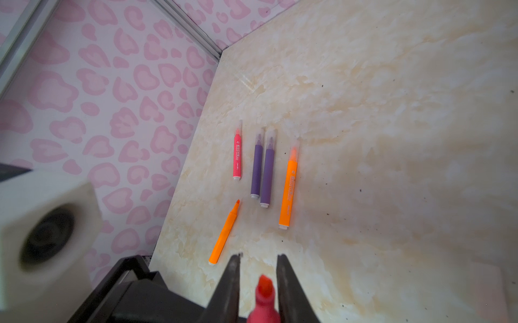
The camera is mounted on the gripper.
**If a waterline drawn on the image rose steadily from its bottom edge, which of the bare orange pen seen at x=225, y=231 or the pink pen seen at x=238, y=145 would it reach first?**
the bare orange pen

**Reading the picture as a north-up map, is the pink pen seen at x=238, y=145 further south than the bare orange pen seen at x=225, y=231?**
no

